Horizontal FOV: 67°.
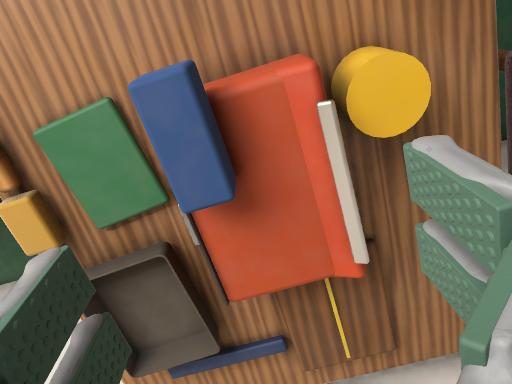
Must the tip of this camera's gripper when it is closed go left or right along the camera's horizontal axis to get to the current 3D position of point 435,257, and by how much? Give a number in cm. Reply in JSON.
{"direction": "right", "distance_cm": 5.8}

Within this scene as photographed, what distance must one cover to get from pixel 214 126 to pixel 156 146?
58 mm

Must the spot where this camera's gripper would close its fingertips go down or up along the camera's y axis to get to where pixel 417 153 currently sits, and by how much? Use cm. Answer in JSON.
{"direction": "up", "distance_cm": 3.4}

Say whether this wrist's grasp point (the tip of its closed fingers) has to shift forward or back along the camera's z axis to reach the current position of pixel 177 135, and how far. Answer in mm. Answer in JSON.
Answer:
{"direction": "forward", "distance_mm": 201}

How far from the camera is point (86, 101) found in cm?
45.8

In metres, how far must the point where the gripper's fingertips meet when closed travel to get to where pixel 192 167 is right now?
0.225

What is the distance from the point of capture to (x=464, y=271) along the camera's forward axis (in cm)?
10.6

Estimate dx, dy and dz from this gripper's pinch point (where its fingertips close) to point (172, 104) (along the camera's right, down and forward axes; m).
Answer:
(-0.069, -0.096, 0.189)

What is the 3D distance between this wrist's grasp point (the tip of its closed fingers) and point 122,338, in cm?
5.9

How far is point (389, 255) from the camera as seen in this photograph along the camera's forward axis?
562 millimetres

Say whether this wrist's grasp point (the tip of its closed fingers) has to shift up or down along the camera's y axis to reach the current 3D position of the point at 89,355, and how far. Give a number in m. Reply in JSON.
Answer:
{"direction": "down", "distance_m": 0.029}

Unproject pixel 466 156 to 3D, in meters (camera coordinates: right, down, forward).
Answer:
(0.055, -0.009, 0.100)

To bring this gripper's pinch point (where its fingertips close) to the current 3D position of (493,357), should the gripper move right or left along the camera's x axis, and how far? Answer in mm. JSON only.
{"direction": "right", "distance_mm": 34}

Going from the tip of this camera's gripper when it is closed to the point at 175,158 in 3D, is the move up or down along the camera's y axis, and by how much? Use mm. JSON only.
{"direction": "up", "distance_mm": 53}

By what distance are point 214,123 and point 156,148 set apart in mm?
61

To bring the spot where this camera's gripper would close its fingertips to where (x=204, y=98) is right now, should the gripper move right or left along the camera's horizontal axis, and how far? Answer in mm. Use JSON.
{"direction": "left", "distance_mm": 46}

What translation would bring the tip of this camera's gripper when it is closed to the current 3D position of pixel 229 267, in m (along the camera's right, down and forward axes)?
(-0.031, 0.068, 0.327)

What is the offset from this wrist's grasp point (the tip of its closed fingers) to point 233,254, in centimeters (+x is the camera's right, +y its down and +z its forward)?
(-2.5, 5.1, 31.9)

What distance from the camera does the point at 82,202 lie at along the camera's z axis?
50.0 centimetres

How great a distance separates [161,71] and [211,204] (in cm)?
12.6
